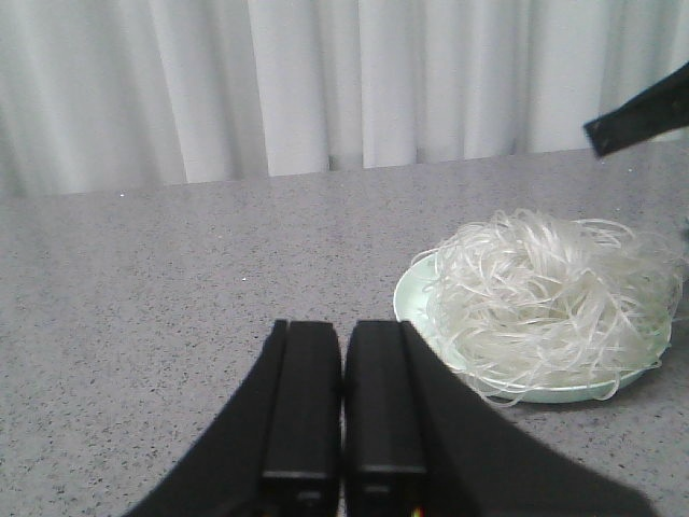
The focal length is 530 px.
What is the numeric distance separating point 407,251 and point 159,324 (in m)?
0.23

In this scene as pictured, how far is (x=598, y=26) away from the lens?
26.05 inches

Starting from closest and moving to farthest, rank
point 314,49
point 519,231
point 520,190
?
1. point 519,231
2. point 520,190
3. point 314,49

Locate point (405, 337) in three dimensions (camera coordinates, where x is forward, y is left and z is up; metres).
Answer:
(0.106, -0.012, -0.021)

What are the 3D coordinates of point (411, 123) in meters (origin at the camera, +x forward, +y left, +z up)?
(0.724, -0.091, 0.152)

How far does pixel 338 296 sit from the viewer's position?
44.3 centimetres

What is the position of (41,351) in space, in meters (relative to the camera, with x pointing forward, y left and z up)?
(0.411, 0.234, -0.090)

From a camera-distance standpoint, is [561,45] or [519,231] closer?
[519,231]

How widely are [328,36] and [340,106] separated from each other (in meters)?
0.09

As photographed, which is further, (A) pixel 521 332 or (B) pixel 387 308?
(B) pixel 387 308

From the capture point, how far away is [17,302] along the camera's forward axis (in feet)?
1.58

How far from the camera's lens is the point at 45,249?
0.58m

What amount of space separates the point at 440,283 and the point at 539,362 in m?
0.09

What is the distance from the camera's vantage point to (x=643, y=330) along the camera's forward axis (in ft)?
1.04

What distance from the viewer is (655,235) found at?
1.610 ft

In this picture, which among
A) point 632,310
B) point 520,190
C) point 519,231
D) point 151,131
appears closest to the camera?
point 632,310

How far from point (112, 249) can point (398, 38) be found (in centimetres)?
42.2

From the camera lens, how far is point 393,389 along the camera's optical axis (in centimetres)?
9.2

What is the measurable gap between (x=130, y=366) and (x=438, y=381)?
0.35 m

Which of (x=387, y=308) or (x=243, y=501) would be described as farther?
(x=387, y=308)

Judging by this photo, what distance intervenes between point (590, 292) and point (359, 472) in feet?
0.94

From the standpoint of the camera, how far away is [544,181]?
633 millimetres

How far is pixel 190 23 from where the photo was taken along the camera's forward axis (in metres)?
0.65
